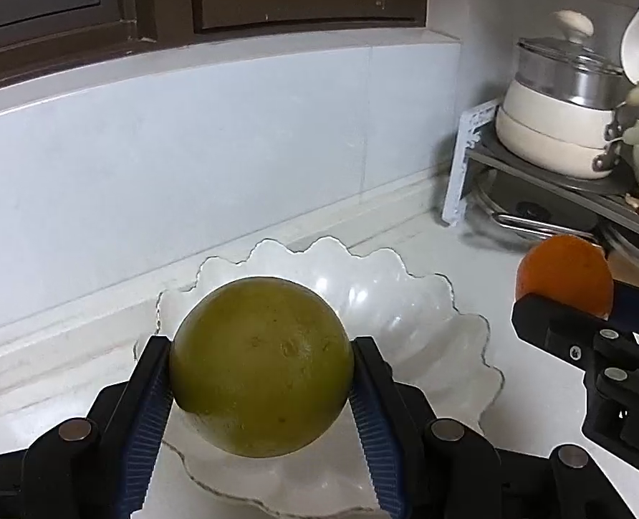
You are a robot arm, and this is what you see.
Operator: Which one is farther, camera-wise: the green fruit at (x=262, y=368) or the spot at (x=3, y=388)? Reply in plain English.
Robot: It's the spot at (x=3, y=388).
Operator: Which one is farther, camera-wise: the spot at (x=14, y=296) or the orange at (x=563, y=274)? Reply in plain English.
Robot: It's the spot at (x=14, y=296).
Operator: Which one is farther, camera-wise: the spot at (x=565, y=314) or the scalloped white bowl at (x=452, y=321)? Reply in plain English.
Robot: It's the scalloped white bowl at (x=452, y=321).
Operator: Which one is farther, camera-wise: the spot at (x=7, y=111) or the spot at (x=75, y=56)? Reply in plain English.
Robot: It's the spot at (x=75, y=56).
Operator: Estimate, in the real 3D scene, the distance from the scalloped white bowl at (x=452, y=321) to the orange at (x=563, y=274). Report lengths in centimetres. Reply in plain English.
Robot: 23.5 cm or so.
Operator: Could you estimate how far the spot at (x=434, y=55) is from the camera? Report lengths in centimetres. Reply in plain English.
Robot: It's 51.2 cm away.
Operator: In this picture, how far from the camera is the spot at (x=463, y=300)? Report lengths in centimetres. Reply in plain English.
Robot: 48.8 cm or so.
